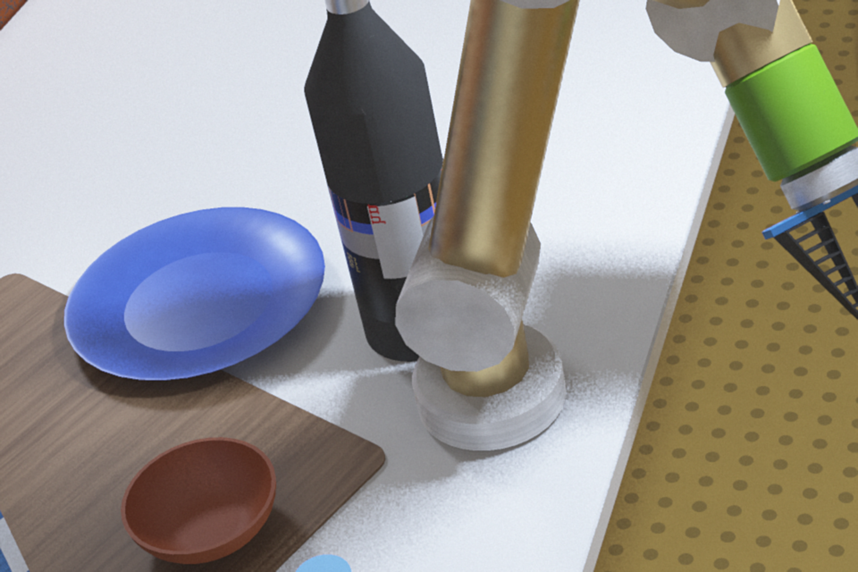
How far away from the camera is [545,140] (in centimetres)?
106.9

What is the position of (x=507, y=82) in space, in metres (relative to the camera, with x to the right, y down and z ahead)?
(0.048, -0.124, 1.019)

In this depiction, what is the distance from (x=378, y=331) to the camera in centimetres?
129.2

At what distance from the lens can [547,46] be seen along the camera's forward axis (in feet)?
3.294

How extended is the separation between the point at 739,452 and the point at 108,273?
1171 mm

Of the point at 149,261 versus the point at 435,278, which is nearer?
the point at 435,278

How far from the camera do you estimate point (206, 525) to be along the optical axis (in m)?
1.191

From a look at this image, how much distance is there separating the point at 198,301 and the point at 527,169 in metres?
0.417

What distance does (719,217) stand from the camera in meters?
2.738

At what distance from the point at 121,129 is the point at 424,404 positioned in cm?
56.8

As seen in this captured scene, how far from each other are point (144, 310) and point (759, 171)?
5.387 feet

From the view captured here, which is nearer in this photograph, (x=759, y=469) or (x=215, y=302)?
(x=215, y=302)

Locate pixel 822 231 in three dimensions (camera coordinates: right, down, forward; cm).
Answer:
(25.9, -3.6, 110.3)

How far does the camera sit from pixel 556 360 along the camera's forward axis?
1.222 m

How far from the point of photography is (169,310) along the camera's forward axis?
1.389 metres

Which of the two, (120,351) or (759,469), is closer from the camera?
(120,351)

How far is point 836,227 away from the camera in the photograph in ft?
8.759

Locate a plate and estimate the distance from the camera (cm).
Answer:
(194, 293), 140.1 cm
